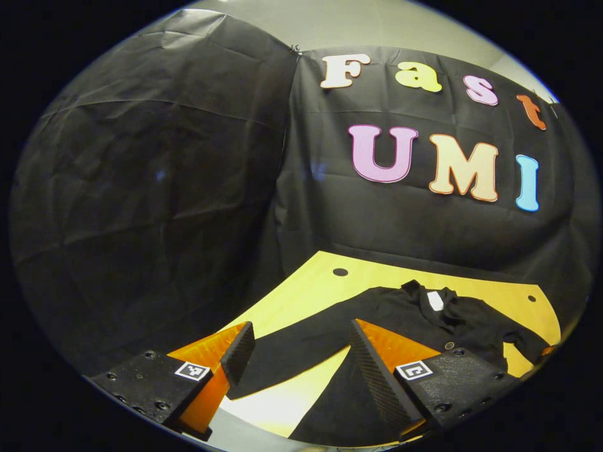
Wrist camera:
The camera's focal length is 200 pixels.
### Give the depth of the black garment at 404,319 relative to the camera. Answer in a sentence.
The black garment at 404,319 lies at roughly 37.6 cm from the camera.

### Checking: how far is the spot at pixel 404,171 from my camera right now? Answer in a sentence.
Seen from the camera, the spot at pixel 404,171 lies at a depth of 70.5 cm.

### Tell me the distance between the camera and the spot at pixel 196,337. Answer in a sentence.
The distance between the lens and the spot at pixel 196,337 is 53.2 cm.

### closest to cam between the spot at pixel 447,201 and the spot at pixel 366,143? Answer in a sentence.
For the spot at pixel 447,201 versus the spot at pixel 366,143, closer to the camera is the spot at pixel 447,201.

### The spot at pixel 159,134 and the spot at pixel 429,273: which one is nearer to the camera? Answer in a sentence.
Between the spot at pixel 429,273 and the spot at pixel 159,134, the nearer to the camera turns out to be the spot at pixel 159,134.

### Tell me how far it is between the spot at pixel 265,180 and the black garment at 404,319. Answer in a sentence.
The straight-line distance between the spot at pixel 265,180 and the black garment at 404,319 is 78.4 cm.

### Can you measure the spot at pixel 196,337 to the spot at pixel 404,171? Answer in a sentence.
distance from the spot at pixel 196,337 to the spot at pixel 404,171 is roughly 107.3 cm

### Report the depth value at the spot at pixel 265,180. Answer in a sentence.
The spot at pixel 265,180 is at a depth of 84.6 cm.

